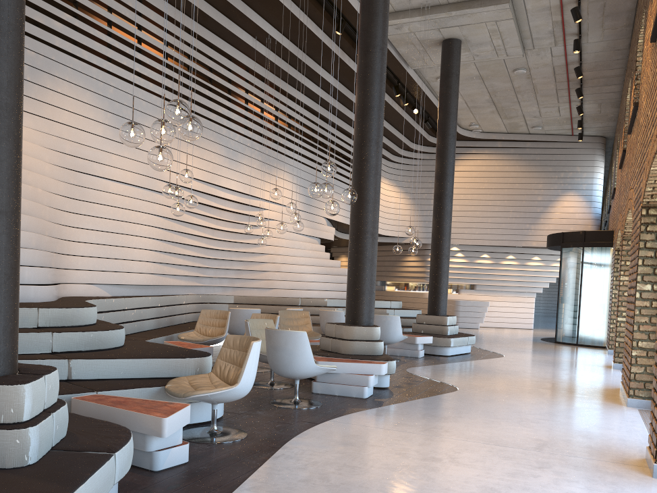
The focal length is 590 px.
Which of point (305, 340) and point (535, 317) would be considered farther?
point (535, 317)

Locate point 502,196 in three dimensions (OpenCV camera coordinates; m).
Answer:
(5.51, -1.55, 19.28)

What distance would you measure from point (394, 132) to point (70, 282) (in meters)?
11.8

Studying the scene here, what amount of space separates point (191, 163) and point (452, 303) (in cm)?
1181

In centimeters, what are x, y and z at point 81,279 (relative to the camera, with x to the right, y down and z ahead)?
(-324, 43, 776)

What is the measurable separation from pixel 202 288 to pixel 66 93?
5064 mm

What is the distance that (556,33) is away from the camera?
11.9 m

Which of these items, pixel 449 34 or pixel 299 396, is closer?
pixel 299 396

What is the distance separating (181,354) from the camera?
5.00 meters

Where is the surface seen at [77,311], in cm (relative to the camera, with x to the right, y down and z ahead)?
(-222, 57, 521)

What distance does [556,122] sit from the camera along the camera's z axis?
1768 cm

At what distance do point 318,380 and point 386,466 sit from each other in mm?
2682

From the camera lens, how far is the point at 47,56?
7.38m

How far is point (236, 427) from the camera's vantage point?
477 cm

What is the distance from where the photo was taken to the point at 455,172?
772 inches

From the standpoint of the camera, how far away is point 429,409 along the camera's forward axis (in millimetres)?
5849

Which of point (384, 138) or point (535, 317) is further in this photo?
point (535, 317)

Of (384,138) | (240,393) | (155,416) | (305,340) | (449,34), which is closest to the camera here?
(155,416)

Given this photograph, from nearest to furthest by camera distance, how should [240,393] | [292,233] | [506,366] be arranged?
[240,393] → [506,366] → [292,233]

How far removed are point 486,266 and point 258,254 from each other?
403 inches

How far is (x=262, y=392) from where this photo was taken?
6420mm

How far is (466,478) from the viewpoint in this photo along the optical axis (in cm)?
370

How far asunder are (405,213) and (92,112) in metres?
13.0
